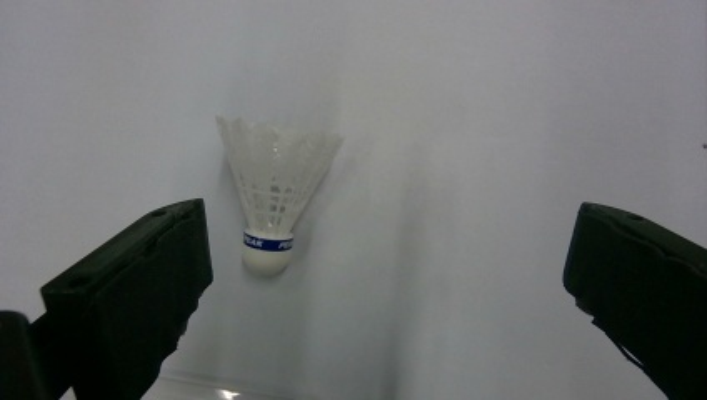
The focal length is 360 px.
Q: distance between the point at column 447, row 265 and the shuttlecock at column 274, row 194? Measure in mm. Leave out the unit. 99
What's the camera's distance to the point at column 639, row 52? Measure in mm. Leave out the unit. 201
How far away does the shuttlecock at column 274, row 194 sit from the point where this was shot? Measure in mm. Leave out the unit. 173
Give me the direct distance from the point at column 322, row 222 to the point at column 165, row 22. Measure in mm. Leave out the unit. 173
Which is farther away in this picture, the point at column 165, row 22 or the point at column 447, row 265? point at column 165, row 22
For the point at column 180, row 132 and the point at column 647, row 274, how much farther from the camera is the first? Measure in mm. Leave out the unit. 157
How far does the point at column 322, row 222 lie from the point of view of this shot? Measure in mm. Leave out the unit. 207
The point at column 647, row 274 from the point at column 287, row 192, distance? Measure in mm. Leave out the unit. 140
